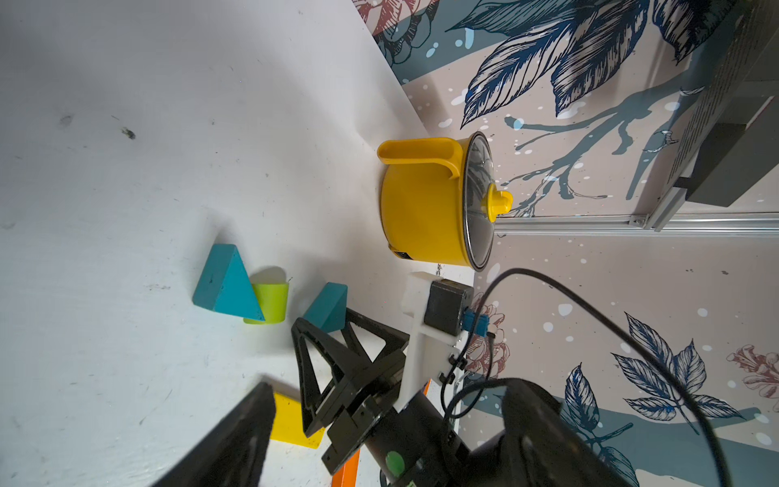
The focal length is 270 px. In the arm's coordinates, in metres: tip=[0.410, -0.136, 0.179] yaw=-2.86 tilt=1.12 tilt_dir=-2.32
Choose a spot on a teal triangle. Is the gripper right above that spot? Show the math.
Teal triangle: pixel (225, 295)
Where the gripper would land: (169, 324)
Gap right in the picture ≈ 0.018 m
Gap up in the picture ≈ 0.018 m
Picture right, in the arm's axes = (cos(yaw), sin(yaw)) = (cos(-2.86), sin(-2.86)) = (-0.961, -0.278)
Picture up, in the arm's axes = (-sin(yaw), cos(yaw)) = (0.278, -0.961)
Move = gap right × picture right + gap up × picture up = 0.018 × (-0.961, -0.278) + 0.018 × (0.278, -0.961) = (-0.012, -0.022) m
Target = tip + move = (0.410, -0.136) + (-0.012, -0.022) = (0.398, -0.158) m
Distance to move = √((-0.012)² + (-0.022)²) = 0.025 m
Lined up (within 0.02 m)? 0.025 ≥ 0.02, so no
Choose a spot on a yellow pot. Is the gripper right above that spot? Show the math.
Yellow pot: pixel (439, 179)
Where the gripper would land: (169, 324)
Gap right in the picture ≈ 0.222 m
Gap up in the picture ≈ 0.117 m
Picture right, in the arm's axes = (cos(yaw), sin(yaw)) = (cos(-2.86), sin(-2.86)) = (-0.961, -0.278)
Picture up, in the arm's axes = (-sin(yaw), cos(yaw)) = (0.278, -0.961)
Move = gap right × picture right + gap up × picture up = 0.222 × (-0.961, -0.278) + 0.117 × (0.278, -0.961) = (-0.181, -0.174) m
Target = tip + move = (0.410, -0.136) + (-0.181, -0.174) = (0.229, -0.310) m
Distance to move = √((-0.181)² + (-0.174)²) = 0.251 m
Lined up (within 0.02 m)? 0.251 ≥ 0.02, so no
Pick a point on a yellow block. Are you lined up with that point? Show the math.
Yellow block: pixel (288, 421)
Where the gripper would land: (169, 324)
Gap right in the picture ≈ 0.080 m
Gap up in the picture ≈ -0.096 m
Picture right, in the arm's axes = (cos(yaw), sin(yaw)) = (cos(-2.86), sin(-2.86)) = (-0.961, -0.278)
Picture up, in the arm's axes = (-sin(yaw), cos(yaw)) = (0.278, -0.961)
Move = gap right × picture right + gap up × picture up = 0.080 × (-0.961, -0.278) + (-0.096) × (0.278, -0.961) = (-0.104, 0.070) m
Target = tip + move = (0.410, -0.136) + (-0.104, 0.070) = (0.306, -0.066) m
Distance to move = √((-0.104)² + 0.070²) = 0.125 m
Lined up (within 0.02 m)? 0.125 ≥ 0.02, so no
